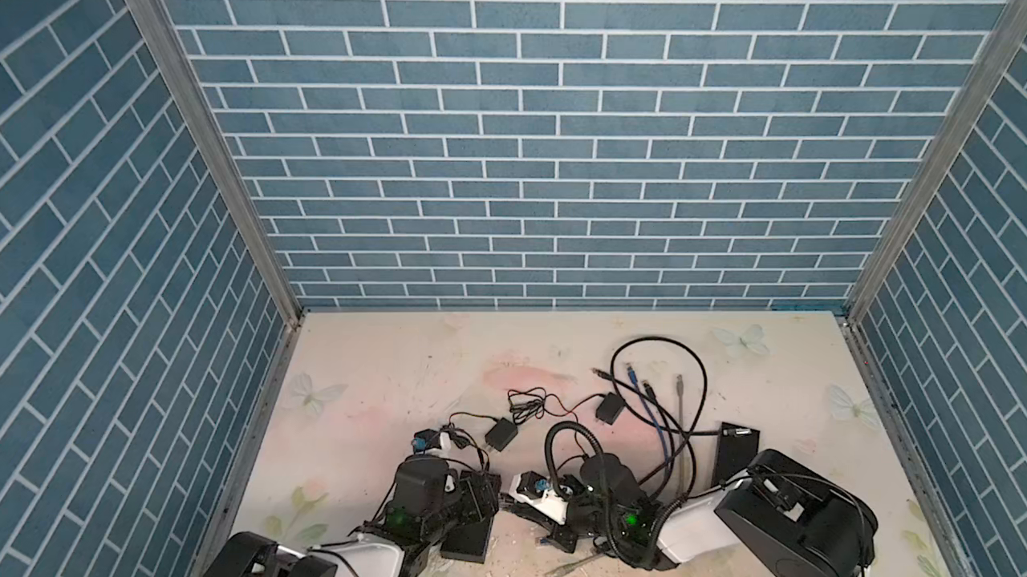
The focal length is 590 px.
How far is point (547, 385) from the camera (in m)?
1.121
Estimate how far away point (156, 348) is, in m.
0.847
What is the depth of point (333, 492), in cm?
97.4
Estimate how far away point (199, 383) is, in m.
0.960
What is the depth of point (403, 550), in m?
0.667
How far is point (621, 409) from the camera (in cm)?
107.6
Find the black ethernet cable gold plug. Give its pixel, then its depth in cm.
(613, 379), 111.6 cm
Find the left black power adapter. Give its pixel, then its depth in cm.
(504, 433), 103.0 cm
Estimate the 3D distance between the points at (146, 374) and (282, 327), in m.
0.462
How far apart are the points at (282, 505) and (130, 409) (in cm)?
26.9
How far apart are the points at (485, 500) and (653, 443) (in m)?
0.334
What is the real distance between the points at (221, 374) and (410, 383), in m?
0.320
